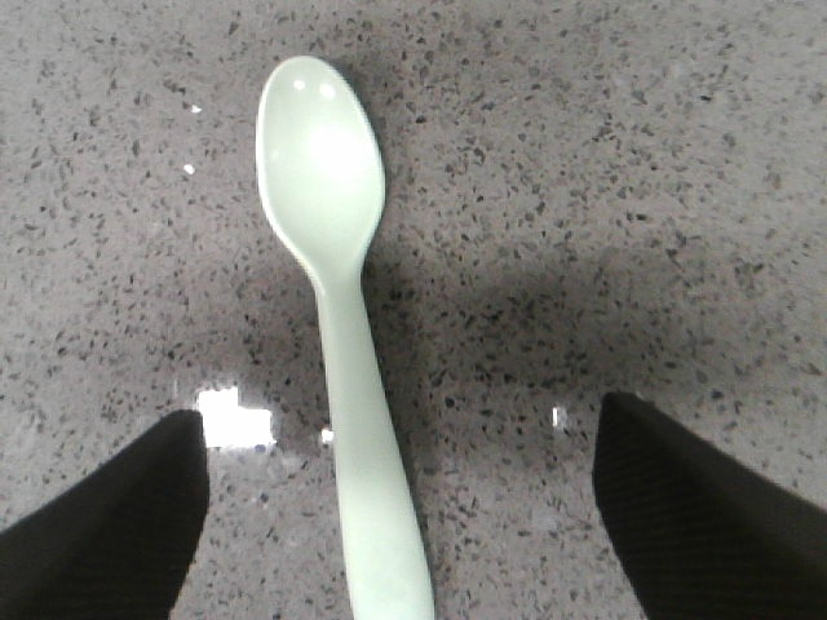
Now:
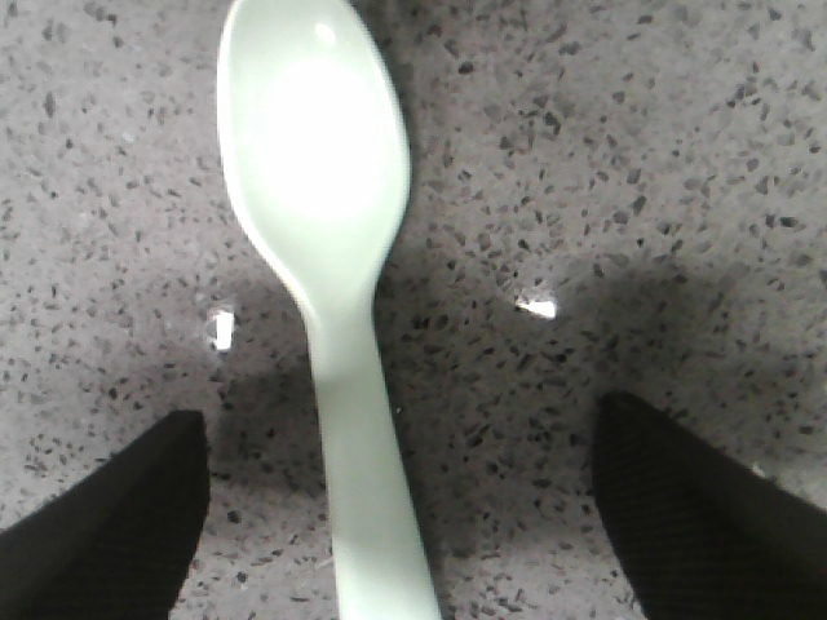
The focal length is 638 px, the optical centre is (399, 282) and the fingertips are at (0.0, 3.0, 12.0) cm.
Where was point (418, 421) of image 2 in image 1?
[395, 368]
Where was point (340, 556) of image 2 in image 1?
[342, 482]
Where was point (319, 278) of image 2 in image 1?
[324, 258]
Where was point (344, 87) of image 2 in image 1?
[340, 130]
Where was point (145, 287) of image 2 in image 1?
[198, 274]
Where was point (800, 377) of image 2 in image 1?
[662, 327]
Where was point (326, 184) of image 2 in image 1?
[328, 193]
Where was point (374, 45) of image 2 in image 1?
[359, 104]
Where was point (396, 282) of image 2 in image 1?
[377, 266]
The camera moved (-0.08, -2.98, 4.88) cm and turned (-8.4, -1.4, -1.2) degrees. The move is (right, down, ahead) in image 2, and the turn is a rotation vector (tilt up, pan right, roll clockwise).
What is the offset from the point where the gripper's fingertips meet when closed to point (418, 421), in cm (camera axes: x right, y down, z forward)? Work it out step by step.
Match in image 1: (395, 368)
Lens distortion: small
Without the rotation = (395, 368) rotated by (8.4, 1.4, 1.2) degrees = (410, 274)
Parallax in y = 274 - 421 = -147 px
Pixels from centre = 274 - 282 = -8 px
Depth = (focal length * move down - pixels from centre * move ahead) / parallax = (638 * (-2.98) - (-8) * 4.88) / (-147) = (-1901.24 - (-39.04)) / (-147) = -1862.2 / (-147) = 12.7 cm
Right of the camera = (x - centre x) * depth / focal length = (418 - 399) * 12.7 / 638 = 0.4 cm
Down from the camera = (y - centre y) * depth / focal length = (421 - 282) * 12.7 / 638 = 2.8 cm
Offset = (right, down, depth) - fingertips = (0.4, 2.8, 12.7) - (0.0, 3.0, 12.0) = (0.4, -0.2, 0.7) cm
If I closed now, would that point be between the fingertips? maybe
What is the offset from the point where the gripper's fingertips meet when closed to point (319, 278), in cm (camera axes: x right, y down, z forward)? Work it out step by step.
Match in image 1: (324, 258)
Lens distortion: small
Without the rotation = (324, 258) rotated by (8.4, 1.4, 1.2) degrees = (340, 162)
Parallax in y = 162 - 278 = -116 px
Pixels from centre = 162 - 282 = -120 px
Depth = (focal length * move down - pixels from centre * move ahead) / parallax = (638 * (-2.98) - (-120) * 4.88) / (-116) = (-1901.24 - (-585.6)) / (-116) = -1315.64 / (-116) = 11.3 cm
Right of the camera = (x - centre x) * depth / focal length = (319 - 399) * 11.3 / 638 = -1.4 cm
Down from the camera = (y - centre y) * depth / focal length = (278 - 282) * 11.3 / 638 = -0.1 cm
Offset = (right, down, depth) - fingertips = (-1.4, -0.1, 11.3) - (0.0, 3.0, 12.0) = (-1.4, -3.1, -0.7) cm
If I closed now, would that point be between the fingertips? no
